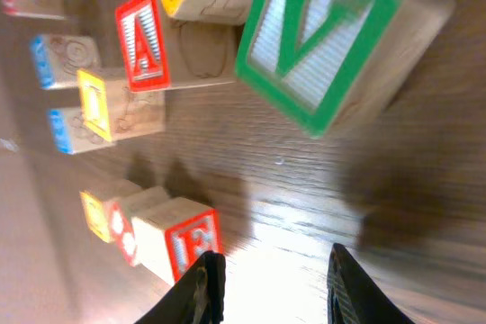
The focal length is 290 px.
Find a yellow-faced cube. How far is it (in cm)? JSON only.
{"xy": [124, 113], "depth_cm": 14.3}
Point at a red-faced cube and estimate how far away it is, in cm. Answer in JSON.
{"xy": [176, 229], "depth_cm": 13.4}
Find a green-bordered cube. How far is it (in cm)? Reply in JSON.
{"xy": [330, 54], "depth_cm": 5.5}
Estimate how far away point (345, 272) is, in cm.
7.5
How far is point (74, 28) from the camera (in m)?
0.215
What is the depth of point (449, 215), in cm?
7.6
